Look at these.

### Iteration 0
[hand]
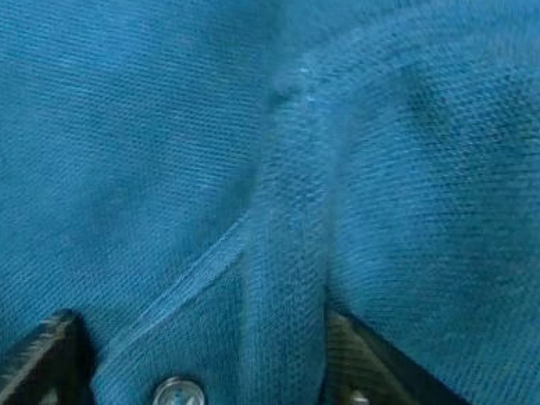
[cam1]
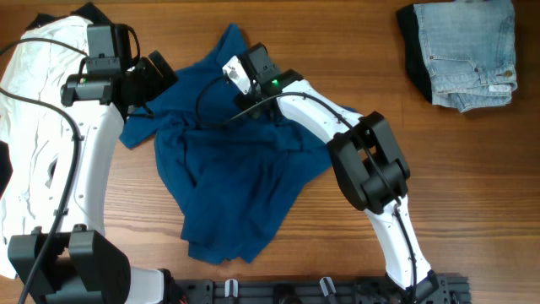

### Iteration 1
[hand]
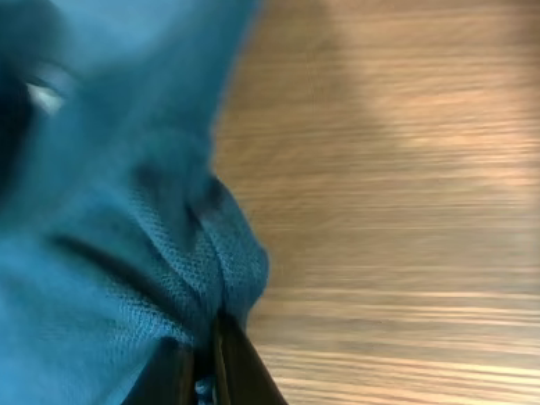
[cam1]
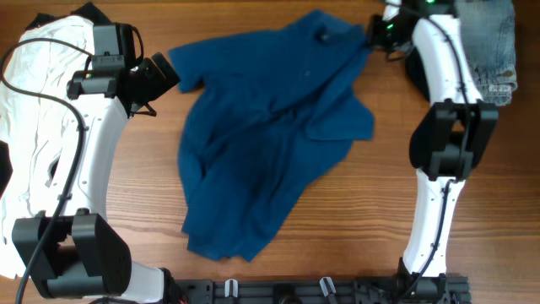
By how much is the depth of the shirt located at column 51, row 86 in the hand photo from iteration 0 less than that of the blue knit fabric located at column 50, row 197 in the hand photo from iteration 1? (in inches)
3.4 in.
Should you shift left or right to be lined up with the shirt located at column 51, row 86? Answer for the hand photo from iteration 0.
Left.
